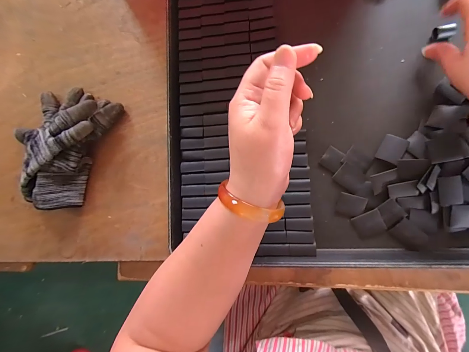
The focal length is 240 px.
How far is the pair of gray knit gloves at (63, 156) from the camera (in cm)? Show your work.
Edge pixels: (88, 93), (36, 208)
Real span ≈ 17.4 cm
Apparent span = √((88 − 36)² + (208 − 93)²) = 126 px
Depth = focal length × real span / apparent span = 240 × 17.4 / 126 = 33.1 cm
